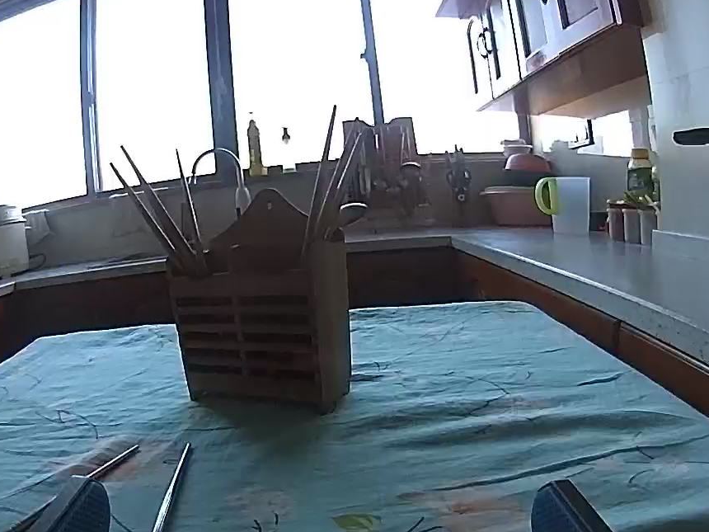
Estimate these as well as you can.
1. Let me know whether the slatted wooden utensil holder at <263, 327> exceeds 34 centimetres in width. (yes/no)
no
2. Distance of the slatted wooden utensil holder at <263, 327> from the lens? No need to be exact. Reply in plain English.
I'd say 41 centimetres.
